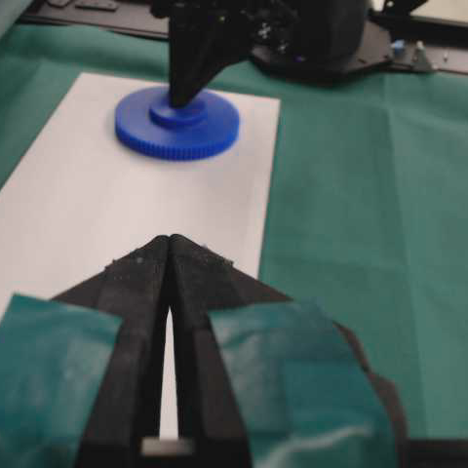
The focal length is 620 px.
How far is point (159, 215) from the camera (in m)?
0.472
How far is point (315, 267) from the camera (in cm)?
43.6
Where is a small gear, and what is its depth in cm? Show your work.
Pixel: (177, 133)
Edge pixels: (114, 117), (238, 131)
Span in the image = sqrt((238 - 114)**2 + (131 - 117)**2) = 125 px
Physical span ~ 11.1 cm
Distance = focal length * physical span / span in the image = 620 * 11.1 / 125 = 55.1 cm
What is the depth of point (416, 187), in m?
0.519
